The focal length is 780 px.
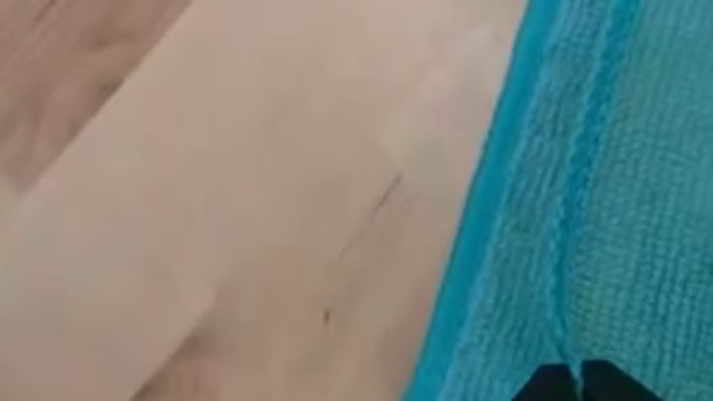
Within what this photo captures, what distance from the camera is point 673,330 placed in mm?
126

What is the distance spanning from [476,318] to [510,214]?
1.9 cm

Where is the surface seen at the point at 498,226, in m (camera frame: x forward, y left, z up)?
(0.136, -0.025, -0.005)

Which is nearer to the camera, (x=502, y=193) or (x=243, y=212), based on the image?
(x=502, y=193)

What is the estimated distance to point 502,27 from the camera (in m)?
0.144

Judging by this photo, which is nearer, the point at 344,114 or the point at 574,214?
the point at 574,214

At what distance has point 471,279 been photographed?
0.138 m

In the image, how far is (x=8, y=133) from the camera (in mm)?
173

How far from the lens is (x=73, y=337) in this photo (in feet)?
0.545

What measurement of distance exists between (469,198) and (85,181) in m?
0.078

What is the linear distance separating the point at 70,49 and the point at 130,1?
0.052 ft

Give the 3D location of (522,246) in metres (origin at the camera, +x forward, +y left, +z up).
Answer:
(0.134, -0.029, -0.008)

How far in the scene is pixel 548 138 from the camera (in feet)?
0.439

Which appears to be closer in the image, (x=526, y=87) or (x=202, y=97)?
(x=526, y=87)

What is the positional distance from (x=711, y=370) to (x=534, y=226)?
40mm

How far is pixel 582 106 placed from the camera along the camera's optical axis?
13.2cm

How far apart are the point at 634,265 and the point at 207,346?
0.274ft

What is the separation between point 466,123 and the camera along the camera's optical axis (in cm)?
14.5

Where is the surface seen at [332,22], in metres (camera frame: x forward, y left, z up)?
(0.154, 0.004, 0.033)

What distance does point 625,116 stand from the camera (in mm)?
131

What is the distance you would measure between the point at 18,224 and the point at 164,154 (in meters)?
0.034
